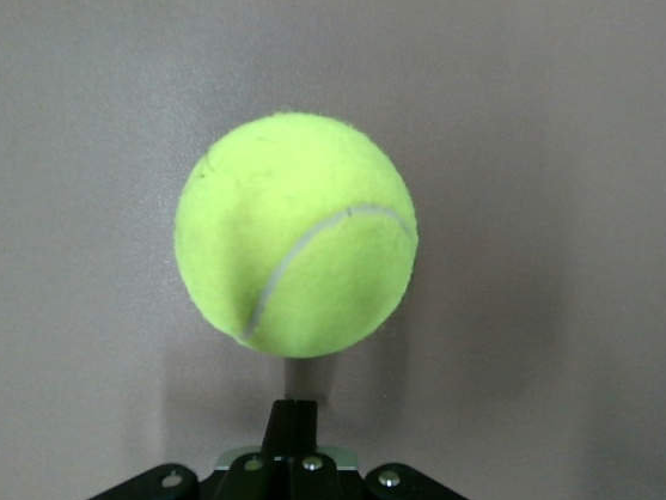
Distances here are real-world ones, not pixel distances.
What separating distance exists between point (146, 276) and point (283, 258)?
5.0 centimetres

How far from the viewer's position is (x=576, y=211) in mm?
139

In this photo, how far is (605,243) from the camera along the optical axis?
140 millimetres

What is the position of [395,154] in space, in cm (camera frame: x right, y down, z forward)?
(1.8, -2.7, 13.3)

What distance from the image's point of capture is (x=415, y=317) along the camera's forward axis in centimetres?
13.9

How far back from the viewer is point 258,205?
0.104 m

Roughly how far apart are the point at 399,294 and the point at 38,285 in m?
0.102

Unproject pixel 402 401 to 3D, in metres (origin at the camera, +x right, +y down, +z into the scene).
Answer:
(0.021, 0.046, 0.141)

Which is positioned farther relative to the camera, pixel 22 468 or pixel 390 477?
pixel 22 468

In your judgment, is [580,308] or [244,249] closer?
[244,249]

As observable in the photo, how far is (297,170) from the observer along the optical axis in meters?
0.105

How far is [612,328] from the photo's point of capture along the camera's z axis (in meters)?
0.143

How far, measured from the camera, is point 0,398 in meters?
0.132

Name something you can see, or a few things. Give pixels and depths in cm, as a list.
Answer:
- ball [295,233]: 10.4 cm

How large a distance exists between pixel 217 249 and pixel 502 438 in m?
0.106

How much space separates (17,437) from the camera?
0.133 meters

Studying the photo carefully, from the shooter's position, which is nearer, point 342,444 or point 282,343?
point 282,343

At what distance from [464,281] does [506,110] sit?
51 mm
